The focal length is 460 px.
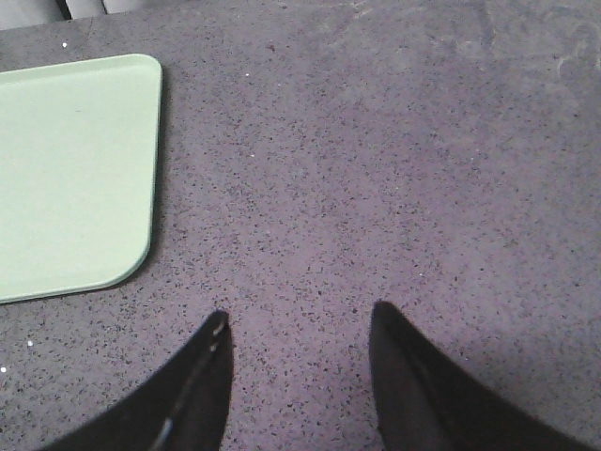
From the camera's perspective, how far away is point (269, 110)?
434mm

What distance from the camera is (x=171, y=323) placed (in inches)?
12.53

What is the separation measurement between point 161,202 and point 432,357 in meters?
0.327

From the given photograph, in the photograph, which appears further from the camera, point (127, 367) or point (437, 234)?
point (437, 234)

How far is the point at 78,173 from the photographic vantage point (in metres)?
0.402

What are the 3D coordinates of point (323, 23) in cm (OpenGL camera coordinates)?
(2.8, 20.8, -50.6)

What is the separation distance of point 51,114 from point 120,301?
0.226 m

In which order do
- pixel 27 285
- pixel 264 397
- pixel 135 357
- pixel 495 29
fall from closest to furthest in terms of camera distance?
1. pixel 264 397
2. pixel 135 357
3. pixel 27 285
4. pixel 495 29

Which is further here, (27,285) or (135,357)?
(27,285)

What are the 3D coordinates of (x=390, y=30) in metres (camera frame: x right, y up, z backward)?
(0.097, 0.193, -0.488)

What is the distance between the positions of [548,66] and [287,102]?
0.246 metres

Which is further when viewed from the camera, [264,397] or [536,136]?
[536,136]

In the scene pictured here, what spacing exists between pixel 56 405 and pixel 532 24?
20.88 inches

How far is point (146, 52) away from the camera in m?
0.501

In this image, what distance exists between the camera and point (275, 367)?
0.295 m

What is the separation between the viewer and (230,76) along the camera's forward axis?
1.530ft

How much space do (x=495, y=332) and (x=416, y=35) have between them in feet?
1.042

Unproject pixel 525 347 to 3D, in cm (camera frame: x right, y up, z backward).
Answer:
(14.1, -8.2, -29.0)

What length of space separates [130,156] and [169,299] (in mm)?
147

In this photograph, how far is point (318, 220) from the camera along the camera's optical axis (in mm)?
357

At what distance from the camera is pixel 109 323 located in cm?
32.2

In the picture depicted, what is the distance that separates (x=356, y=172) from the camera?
1.252 ft

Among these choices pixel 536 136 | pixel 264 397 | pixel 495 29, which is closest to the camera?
pixel 264 397
